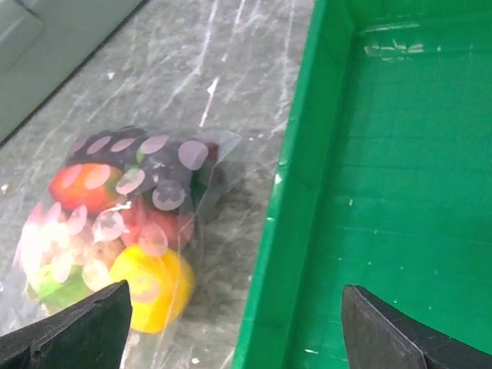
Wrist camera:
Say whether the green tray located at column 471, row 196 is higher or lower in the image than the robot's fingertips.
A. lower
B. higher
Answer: B.
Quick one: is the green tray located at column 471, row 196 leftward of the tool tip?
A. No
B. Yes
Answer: A.
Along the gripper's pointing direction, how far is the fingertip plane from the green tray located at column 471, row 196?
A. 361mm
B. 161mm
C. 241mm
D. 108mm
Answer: B.
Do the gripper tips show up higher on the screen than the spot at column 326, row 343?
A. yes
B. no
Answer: A.
